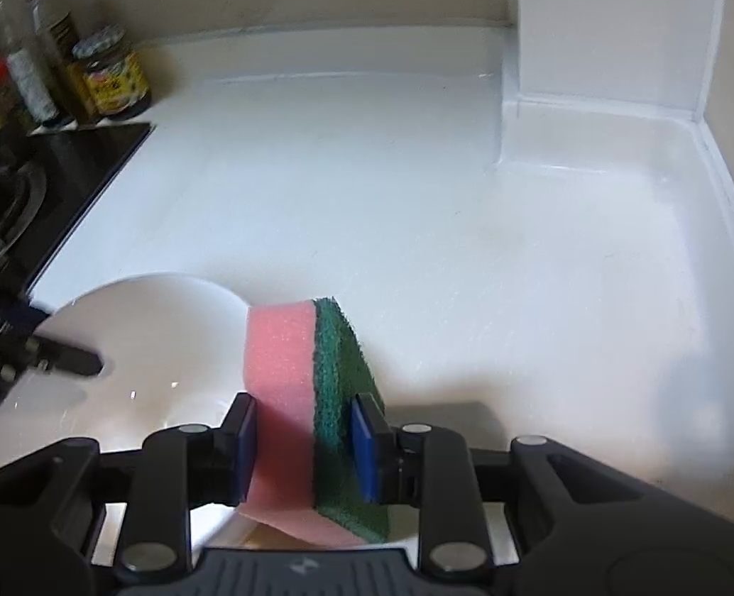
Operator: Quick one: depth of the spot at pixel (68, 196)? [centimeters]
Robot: 43.5
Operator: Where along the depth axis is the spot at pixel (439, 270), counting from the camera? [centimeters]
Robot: 33.1
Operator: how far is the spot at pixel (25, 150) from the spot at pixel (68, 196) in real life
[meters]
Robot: 0.116
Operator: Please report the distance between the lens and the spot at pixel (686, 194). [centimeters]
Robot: 32.2
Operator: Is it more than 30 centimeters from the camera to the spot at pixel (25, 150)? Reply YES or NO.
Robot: YES
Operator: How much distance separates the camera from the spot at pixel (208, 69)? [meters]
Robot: 0.539
